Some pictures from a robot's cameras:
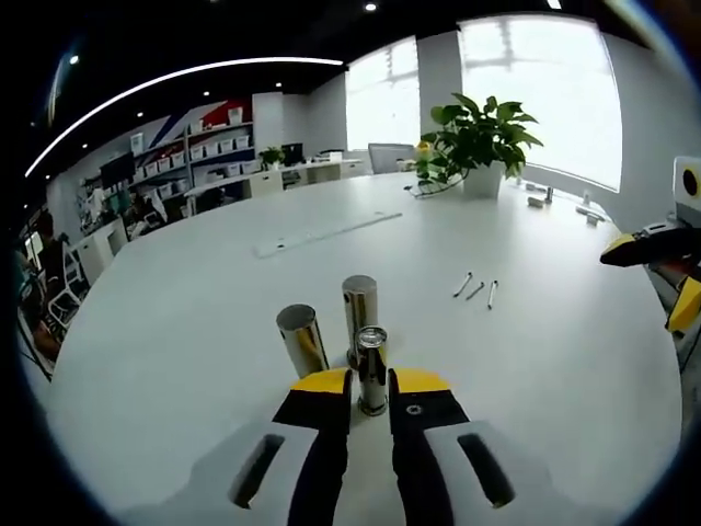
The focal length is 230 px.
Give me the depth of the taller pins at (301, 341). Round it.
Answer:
10 cm.
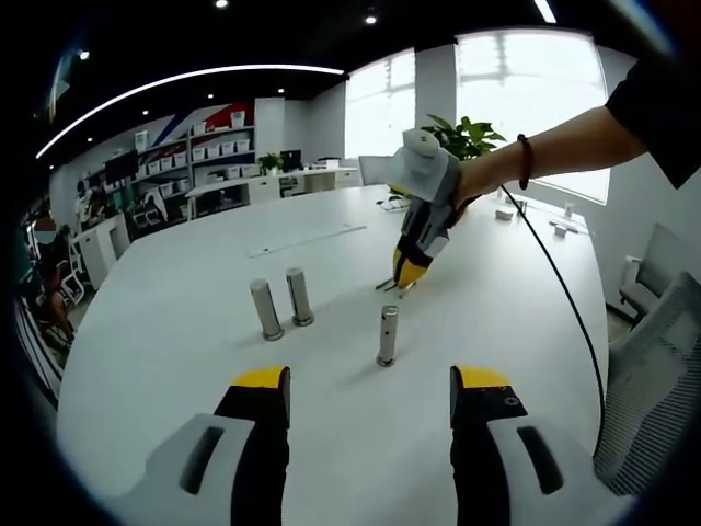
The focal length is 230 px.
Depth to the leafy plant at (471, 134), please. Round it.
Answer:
65 cm.
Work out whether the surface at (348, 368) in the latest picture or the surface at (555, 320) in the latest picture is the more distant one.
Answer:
The surface at (555, 320) in the latest picture.
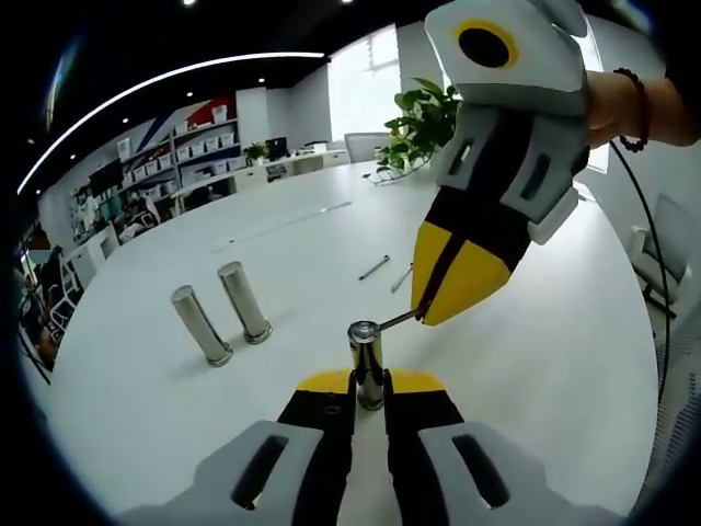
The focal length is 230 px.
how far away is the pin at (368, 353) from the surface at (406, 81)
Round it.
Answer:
317 cm.
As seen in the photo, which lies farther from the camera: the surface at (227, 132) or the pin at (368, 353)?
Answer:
The surface at (227, 132).
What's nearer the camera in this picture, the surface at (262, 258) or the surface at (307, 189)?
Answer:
The surface at (262, 258).
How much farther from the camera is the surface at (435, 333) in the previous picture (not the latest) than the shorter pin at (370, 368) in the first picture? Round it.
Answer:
14 cm.
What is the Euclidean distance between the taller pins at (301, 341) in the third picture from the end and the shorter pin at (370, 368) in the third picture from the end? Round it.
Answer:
3 cm.
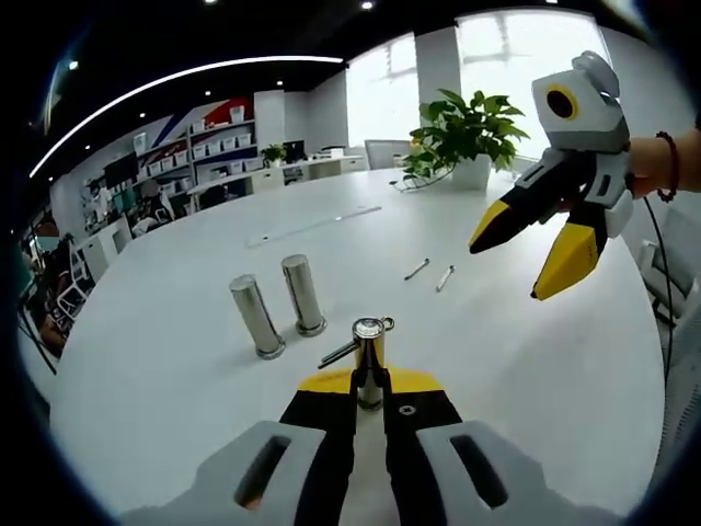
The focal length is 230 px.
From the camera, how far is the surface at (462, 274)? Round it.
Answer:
25 cm.
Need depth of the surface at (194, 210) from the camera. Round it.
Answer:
227 cm.
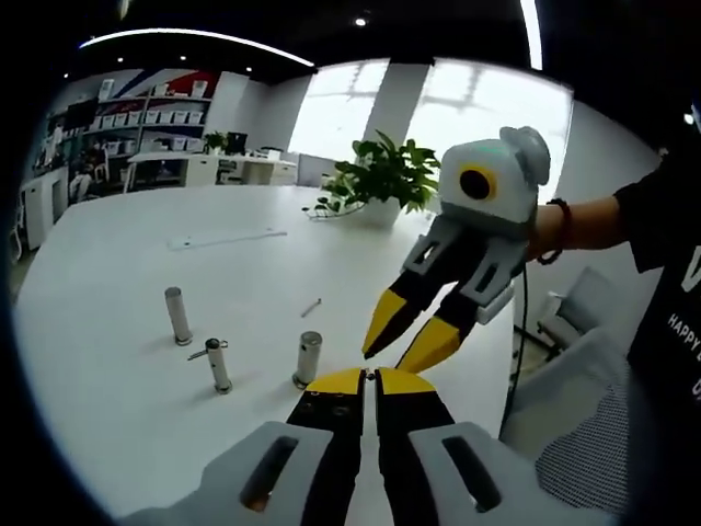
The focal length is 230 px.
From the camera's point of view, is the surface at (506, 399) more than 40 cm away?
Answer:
No.
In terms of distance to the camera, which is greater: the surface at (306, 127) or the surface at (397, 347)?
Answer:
The surface at (306, 127).
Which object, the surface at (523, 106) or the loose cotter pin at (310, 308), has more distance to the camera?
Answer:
The surface at (523, 106).
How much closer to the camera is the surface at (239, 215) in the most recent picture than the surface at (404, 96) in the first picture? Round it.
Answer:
209 cm.
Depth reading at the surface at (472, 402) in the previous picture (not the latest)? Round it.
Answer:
12 cm.
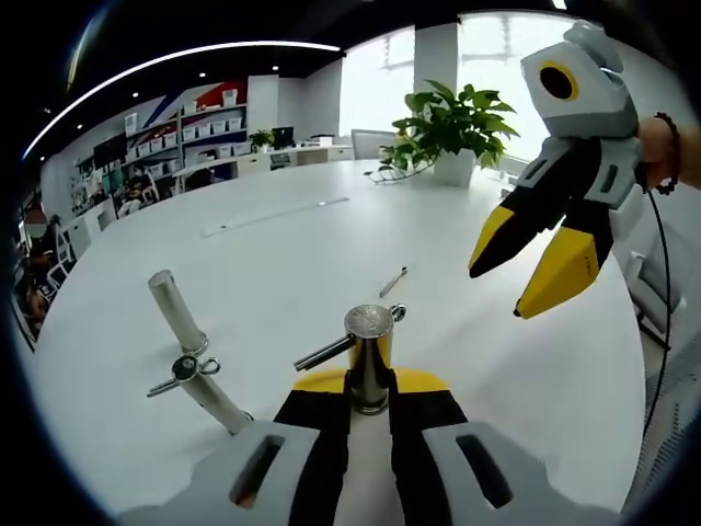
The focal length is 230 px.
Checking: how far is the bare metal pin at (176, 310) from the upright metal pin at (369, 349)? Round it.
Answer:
13 cm.
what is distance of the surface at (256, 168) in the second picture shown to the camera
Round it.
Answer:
444 cm.
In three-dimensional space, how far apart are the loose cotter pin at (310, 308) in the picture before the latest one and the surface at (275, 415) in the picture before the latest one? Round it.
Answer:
18 cm.
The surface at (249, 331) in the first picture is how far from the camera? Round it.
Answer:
18 cm.
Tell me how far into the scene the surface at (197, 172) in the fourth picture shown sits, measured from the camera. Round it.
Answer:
361 cm.
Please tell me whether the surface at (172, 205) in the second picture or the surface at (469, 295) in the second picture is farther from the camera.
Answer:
The surface at (172, 205) in the second picture.
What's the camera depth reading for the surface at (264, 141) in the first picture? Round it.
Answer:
429 cm.
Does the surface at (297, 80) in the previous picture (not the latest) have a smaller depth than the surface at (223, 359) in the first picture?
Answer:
No.
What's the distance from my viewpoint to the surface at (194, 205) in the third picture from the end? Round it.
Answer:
231 cm.
